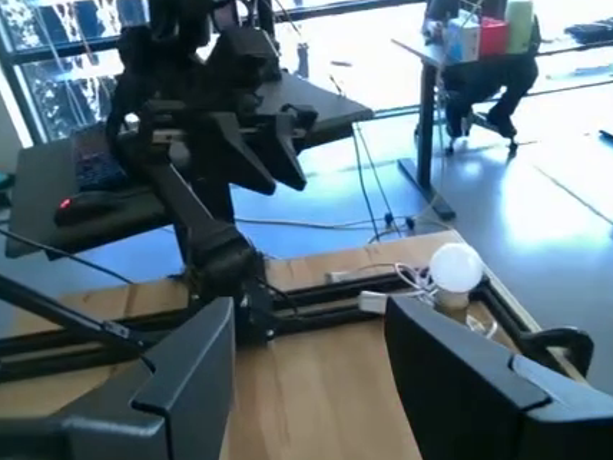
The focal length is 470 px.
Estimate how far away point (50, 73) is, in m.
3.249
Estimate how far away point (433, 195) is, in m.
2.612
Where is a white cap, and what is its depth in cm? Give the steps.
Pixel: (457, 267)
Endpoints: (430, 268), (483, 268)
Span in the image = 483 - 430 = 53 px
Real span ≈ 5.8 cm
Distance = focal length · real span / span in the image = 470 · 5.8 / 53 = 51.4 cm
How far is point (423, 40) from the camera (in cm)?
239.0
